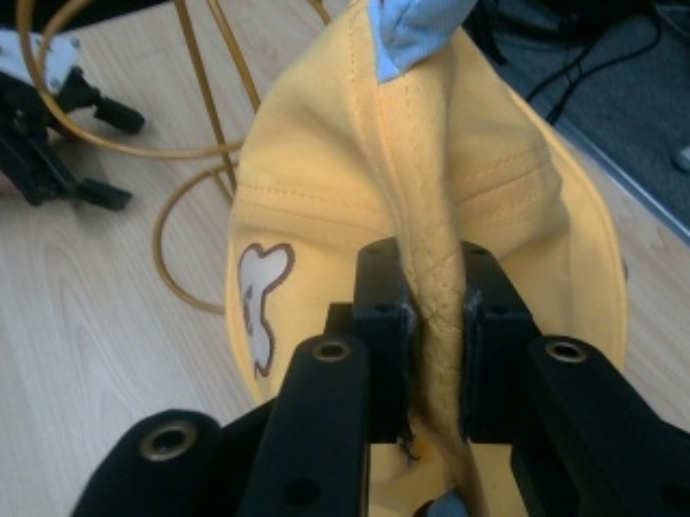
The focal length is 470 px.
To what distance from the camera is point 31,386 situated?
352 mm

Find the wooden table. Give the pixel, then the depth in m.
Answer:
(48, 324), 0.376 m

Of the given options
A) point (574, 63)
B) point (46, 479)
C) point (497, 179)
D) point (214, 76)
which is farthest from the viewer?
point (574, 63)

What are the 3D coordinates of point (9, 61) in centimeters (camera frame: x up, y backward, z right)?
(13.3, -32.8, -22.5)

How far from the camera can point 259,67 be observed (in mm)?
526

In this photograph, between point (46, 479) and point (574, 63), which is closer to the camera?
point (46, 479)

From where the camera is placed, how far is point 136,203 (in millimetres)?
433

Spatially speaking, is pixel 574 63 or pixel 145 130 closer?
pixel 145 130

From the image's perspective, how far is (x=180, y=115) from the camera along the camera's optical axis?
0.489 meters

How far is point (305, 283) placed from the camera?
0.446 ft

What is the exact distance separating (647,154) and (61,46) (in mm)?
1409

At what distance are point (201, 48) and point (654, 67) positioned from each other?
5.025 feet

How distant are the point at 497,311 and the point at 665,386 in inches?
14.03

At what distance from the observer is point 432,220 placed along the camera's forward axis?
8.7cm

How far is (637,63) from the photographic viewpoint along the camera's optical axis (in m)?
1.466

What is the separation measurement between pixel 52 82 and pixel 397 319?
0.386 m

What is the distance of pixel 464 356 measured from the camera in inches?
3.31

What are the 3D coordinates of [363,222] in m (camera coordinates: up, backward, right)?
(0.009, -0.125, 0.005)

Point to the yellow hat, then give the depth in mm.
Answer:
[436, 184], 87 mm
